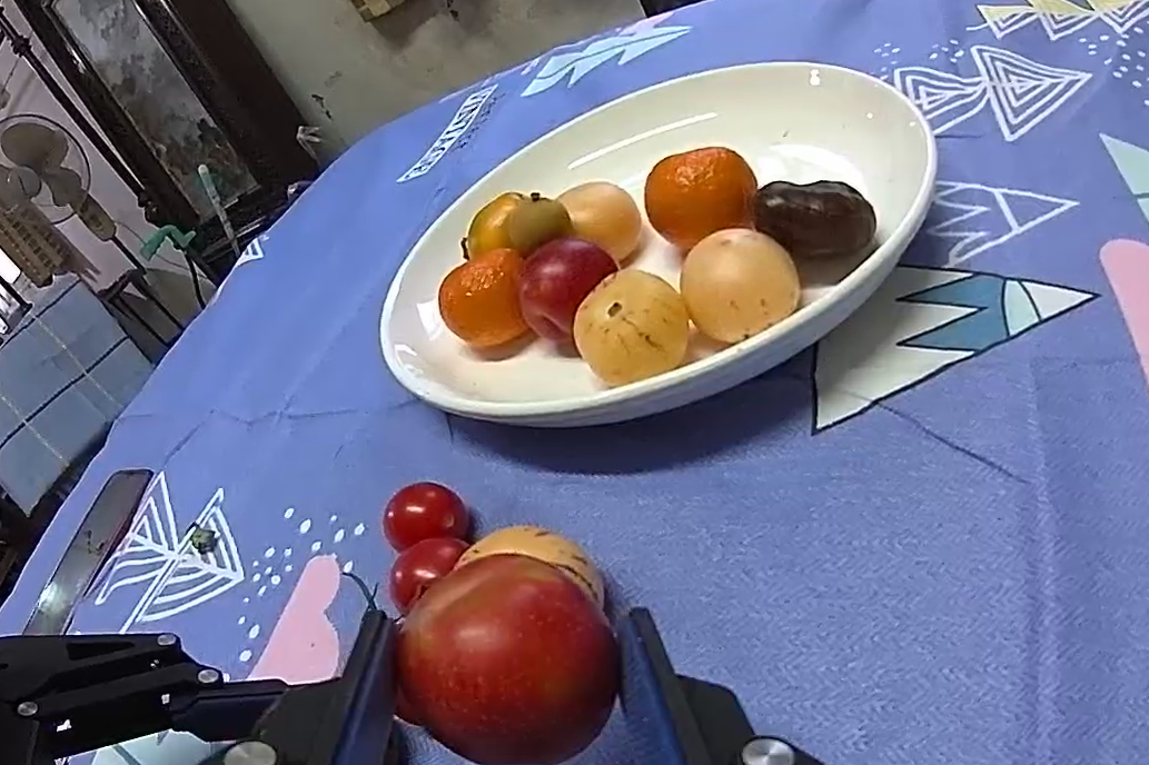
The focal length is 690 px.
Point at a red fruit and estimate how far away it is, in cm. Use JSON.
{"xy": [505, 655], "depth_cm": 10.5}
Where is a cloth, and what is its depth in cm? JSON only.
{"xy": [968, 539], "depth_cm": 14.3}
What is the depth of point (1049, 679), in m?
0.11
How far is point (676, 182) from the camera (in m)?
0.24
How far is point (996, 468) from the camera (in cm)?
14.9
